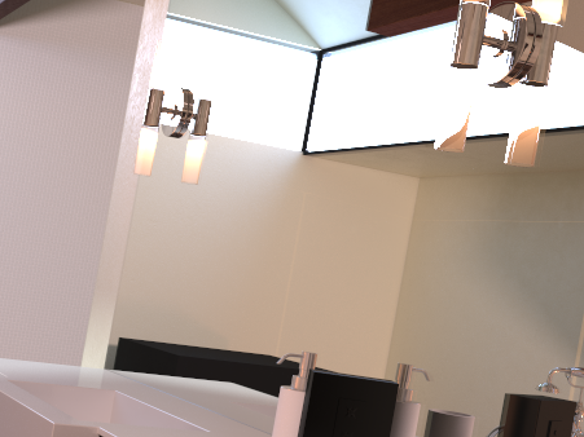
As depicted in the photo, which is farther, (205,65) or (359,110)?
(205,65)

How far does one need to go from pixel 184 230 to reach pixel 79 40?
3.60 metres

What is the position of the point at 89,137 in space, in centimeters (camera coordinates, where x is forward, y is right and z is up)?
(600, -106, 43)

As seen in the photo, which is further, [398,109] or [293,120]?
[293,120]

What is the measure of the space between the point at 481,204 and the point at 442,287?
14 centimetres

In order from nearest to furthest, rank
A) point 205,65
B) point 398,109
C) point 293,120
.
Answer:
point 398,109
point 293,120
point 205,65

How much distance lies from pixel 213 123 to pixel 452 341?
1.09 m

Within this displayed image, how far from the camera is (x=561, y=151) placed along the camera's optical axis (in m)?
1.55

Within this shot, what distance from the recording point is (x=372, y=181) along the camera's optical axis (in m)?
1.95

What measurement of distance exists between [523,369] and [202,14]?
5.01ft

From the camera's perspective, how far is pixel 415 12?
6.39 ft

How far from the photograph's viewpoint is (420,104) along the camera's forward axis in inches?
73.8

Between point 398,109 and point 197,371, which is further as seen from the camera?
point 197,371

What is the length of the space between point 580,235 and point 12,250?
15.4 feet

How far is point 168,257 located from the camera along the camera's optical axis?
2680mm

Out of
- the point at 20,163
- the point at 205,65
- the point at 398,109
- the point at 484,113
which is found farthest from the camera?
the point at 20,163

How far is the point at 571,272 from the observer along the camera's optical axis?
4.88ft

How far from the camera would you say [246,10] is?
2561mm

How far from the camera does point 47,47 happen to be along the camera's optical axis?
5906 millimetres

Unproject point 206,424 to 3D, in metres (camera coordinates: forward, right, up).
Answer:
(2.10, -0.16, -0.38)

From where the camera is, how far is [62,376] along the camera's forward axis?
257cm

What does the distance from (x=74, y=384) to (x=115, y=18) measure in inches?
155

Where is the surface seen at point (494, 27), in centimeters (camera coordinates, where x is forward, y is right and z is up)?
(172, 29, 28)
